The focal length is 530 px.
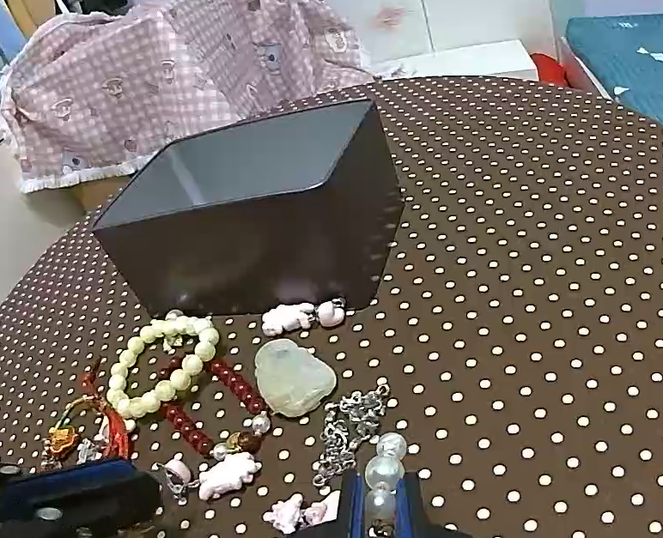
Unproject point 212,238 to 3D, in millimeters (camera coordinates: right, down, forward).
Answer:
(-55, -15, 244)

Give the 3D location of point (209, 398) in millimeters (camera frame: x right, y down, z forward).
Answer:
(-57, 59, 236)

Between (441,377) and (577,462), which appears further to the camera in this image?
(441,377)

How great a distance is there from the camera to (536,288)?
0.730 ft

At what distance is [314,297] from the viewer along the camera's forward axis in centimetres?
25.2

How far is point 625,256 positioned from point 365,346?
129mm

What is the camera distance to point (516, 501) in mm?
152

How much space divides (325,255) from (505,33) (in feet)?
4.941

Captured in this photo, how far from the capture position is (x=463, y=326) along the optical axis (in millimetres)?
219

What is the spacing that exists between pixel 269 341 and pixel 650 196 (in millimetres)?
214

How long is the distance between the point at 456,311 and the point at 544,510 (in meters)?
0.100

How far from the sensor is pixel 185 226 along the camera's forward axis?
0.800ft

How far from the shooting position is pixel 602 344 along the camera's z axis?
188 millimetres

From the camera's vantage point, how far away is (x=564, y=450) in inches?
6.30

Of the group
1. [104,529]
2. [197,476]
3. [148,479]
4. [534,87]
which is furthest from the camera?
[534,87]

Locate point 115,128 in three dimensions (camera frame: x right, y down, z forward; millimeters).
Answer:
(-457, -310, 1035)

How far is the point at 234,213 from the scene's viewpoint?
0.229 metres

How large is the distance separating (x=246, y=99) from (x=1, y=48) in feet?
2.136

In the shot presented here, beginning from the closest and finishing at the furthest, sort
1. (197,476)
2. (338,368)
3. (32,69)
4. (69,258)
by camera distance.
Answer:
1. (197,476)
2. (338,368)
3. (69,258)
4. (32,69)

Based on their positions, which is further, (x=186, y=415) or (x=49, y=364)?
(x=49, y=364)

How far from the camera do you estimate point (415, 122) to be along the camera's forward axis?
396 mm

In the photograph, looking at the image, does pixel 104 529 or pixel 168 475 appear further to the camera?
pixel 168 475

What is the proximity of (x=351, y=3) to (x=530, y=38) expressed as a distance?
0.544 meters
